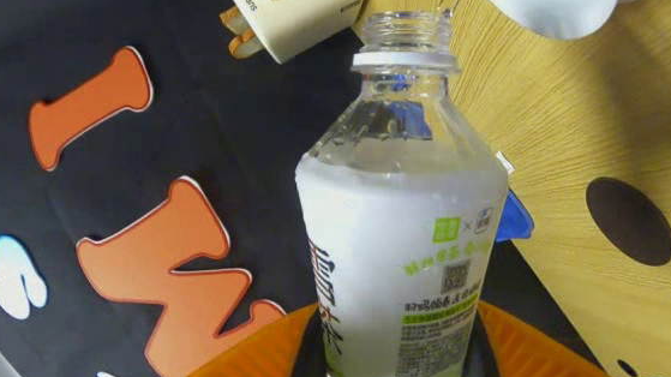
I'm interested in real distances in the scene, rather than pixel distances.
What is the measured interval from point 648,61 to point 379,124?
0.175 metres

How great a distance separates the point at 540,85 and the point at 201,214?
1.849ft

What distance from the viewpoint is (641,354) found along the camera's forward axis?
371 millimetres

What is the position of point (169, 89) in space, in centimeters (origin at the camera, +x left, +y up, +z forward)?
(32.5, 20.4, 66.9)

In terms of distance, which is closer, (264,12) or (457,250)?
(457,250)

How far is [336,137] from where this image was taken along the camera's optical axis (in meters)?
0.109

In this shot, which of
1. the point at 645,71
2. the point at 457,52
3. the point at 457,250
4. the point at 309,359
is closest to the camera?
the point at 457,250

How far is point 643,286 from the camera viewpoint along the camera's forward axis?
0.291 meters

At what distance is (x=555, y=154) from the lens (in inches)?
12.74

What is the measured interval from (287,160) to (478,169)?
582 mm

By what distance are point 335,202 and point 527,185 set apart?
0.412m

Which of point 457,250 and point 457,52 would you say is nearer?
point 457,250

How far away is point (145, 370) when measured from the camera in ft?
1.961

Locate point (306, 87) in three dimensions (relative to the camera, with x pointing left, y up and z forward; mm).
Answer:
(56, 207, 675)

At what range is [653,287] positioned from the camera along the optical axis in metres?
0.275

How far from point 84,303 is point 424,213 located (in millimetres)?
788

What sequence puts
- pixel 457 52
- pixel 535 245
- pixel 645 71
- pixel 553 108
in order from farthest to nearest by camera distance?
1. pixel 535 245
2. pixel 457 52
3. pixel 553 108
4. pixel 645 71

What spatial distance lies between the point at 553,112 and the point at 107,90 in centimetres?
77.9

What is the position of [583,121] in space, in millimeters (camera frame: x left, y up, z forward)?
(-191, 55, 248)

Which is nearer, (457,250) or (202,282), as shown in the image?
(457,250)

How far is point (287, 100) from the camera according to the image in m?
0.672

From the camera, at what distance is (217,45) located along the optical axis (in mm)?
681

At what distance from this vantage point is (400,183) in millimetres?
92
